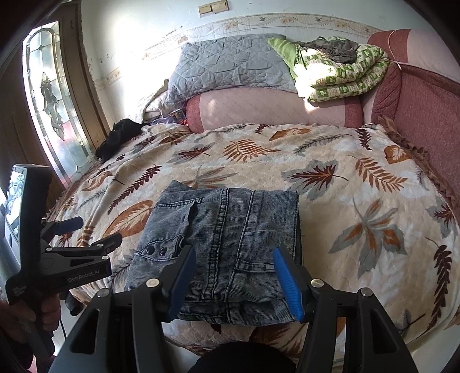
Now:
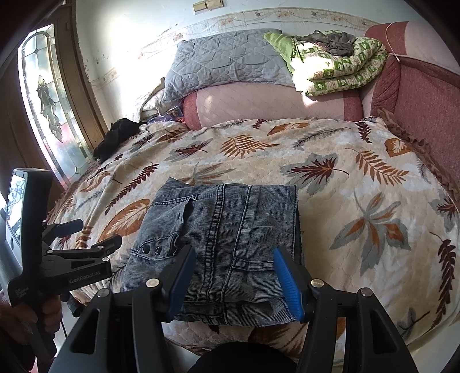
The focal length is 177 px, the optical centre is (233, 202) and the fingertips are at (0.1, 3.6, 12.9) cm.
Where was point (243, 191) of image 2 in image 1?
[246, 195]
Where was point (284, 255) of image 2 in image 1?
[285, 257]
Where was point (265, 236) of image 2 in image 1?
[268, 240]
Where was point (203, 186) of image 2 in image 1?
[207, 190]
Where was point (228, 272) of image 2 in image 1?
[232, 273]
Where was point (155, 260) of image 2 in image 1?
[159, 260]
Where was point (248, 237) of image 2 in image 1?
[251, 240]
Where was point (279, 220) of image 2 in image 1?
[281, 225]
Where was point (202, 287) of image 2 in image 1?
[207, 288]
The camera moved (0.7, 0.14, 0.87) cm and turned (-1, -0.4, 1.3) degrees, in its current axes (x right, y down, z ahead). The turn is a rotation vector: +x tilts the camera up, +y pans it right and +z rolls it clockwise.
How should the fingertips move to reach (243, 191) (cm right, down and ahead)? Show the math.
Match in image 1: (246, 195)
Lens distortion: small
With the camera's turn undone = (246, 195) rotated by (1, 0.4, -1.3) degrees = (247, 192)
Parallax in x = 247 - 243 = 4 px, too small to triangulate
Depth by eye ≈ 25.5 cm
Right of the camera = (x - centre x) × depth / focal length = (243 - 233) × 25.5 / 177 = 1.4 cm
Down from the camera = (y - centre y) × depth / focal length = (191 - 202) × 25.5 / 177 = -1.6 cm
From the fingertips = (right, down, depth) - fingertips = (1.4, -1.6, 25.5) - (0.1, 3.6, 12.9) = (1.3, -5.2, 12.6) cm
Between the fingers? no
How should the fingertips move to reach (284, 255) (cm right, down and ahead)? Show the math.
Match in image 1: (285, 257)
Lens distortion: small
With the camera's turn undone = (285, 257) rotated by (1, 0.4, -1.3) degrees = (287, 253)
Parallax in x = 287 - 284 = 3 px, too small to triangulate
Depth by eye ≈ 11.1 cm
Right of the camera ≈ 3.5 cm
Down from the camera ≈ 3.6 cm
From the fingertips = (right, down, depth) - fingertips = (3.5, 3.6, 11.1) - (0.1, 3.6, 12.9) = (3.4, 0.0, -1.8) cm
Between the fingers? maybe
